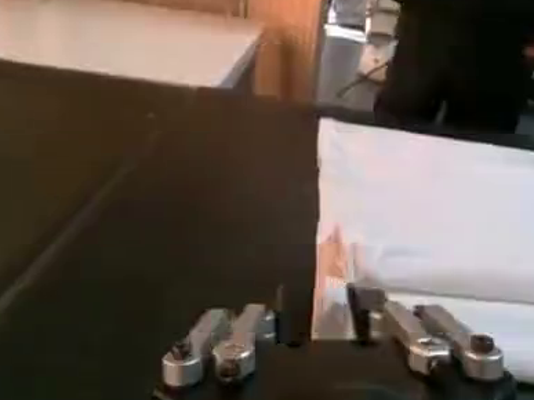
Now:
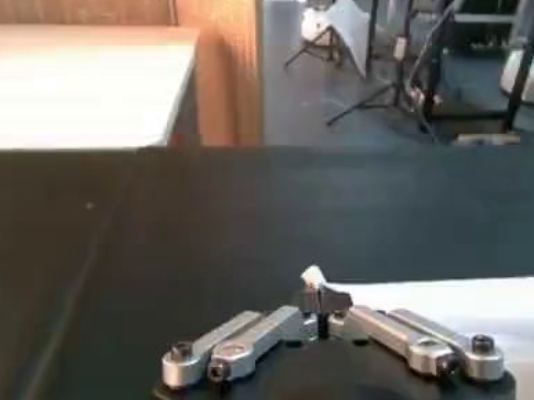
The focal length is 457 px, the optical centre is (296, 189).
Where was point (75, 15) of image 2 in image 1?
[155, 0]
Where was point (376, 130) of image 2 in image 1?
hidden
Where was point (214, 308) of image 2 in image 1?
[246, 195]
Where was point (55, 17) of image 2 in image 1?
[138, 0]
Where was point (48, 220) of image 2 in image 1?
[111, 118]
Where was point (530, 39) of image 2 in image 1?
out of view
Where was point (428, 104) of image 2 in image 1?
hidden
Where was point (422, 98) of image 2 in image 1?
hidden
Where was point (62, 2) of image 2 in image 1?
out of view
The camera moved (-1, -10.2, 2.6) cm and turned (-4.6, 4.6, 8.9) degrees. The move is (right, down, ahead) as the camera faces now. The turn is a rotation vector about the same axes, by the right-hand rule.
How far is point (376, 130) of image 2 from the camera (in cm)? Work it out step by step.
Match in image 1: hidden, so can't triangulate
Depth by eye ≈ 248.8 cm
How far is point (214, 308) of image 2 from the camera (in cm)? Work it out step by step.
Match in image 1: (246, 195)
Lens distortion: small
Corrected for the turn = (246, 195) rotated by (4.6, -4.6, -8.9) degrees = (207, 169)
Disparity in y = 169 − 308 = -139 px
Pixels from centre = 169 − 189 = -20 px
Depth = (focal length × move down − pixels from centre × move ahead) ÷ disparity = (457 × (-10.2) − (-20) × 2.6) ÷ (-139) = (-4661.4 − (-52)) ÷ (-139) = -4609.4 ÷ (-139) = 33.2 cm
